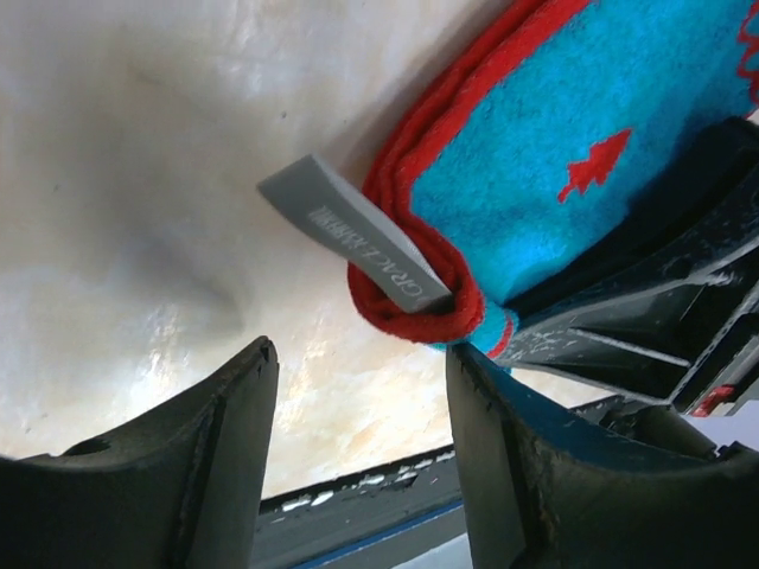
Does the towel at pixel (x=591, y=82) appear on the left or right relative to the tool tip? Right.
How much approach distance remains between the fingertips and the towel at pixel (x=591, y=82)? 6.6 centimeters.
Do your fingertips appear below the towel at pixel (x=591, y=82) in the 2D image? Yes.
